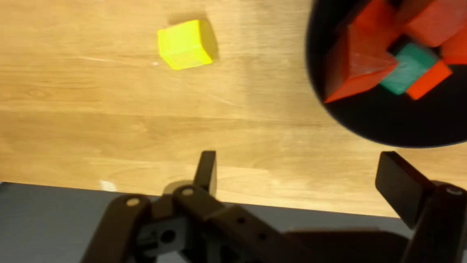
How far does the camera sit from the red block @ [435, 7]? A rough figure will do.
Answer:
19 cm
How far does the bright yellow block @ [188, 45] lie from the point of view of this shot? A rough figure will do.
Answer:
26 cm
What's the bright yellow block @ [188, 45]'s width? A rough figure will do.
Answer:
5 cm
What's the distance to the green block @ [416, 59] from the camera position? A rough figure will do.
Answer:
22 cm
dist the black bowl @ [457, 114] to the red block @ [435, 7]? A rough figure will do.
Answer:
9 cm
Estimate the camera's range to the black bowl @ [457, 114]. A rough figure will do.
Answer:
24 cm
